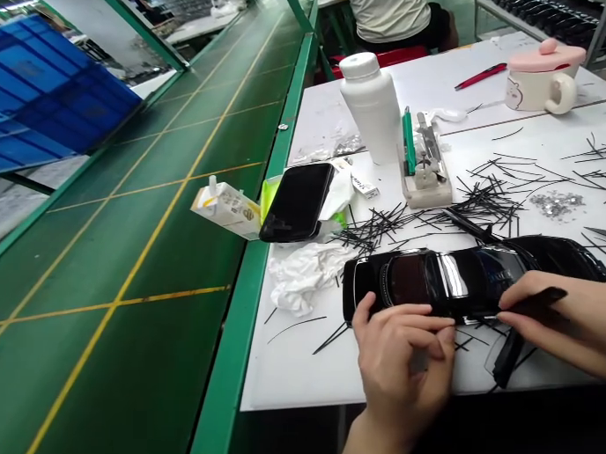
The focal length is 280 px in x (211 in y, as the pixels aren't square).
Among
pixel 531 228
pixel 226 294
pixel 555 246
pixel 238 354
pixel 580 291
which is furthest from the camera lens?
pixel 226 294

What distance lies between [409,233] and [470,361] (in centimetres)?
18.1

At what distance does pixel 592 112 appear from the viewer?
32.0 cm

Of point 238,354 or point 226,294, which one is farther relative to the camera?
point 226,294

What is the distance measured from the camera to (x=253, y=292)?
0.403 meters

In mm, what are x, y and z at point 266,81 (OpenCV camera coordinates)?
(-110, -629, 965)

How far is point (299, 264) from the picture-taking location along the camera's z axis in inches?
13.53

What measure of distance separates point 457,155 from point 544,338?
1.114 feet

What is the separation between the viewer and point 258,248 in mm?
457

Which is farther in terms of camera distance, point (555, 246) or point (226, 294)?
point (226, 294)

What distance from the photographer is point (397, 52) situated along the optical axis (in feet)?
4.594

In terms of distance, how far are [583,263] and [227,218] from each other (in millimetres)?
401

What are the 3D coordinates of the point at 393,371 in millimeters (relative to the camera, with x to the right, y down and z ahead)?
(58, 125, 177)

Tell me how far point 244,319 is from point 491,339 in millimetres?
285

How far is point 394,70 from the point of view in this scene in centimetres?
63.7

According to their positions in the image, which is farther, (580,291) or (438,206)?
(438,206)

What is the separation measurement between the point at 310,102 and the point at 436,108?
0.363 meters

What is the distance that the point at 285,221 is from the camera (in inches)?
17.91

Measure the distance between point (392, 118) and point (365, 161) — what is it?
0.122 m

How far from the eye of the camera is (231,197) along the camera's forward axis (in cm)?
40.6

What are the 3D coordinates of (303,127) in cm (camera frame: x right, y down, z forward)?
(0.3, -29.7, 64.8)

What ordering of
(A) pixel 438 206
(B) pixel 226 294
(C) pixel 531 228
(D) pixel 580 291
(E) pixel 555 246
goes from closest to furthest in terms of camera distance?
(D) pixel 580 291
(E) pixel 555 246
(C) pixel 531 228
(A) pixel 438 206
(B) pixel 226 294

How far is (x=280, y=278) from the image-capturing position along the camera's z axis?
0.359m
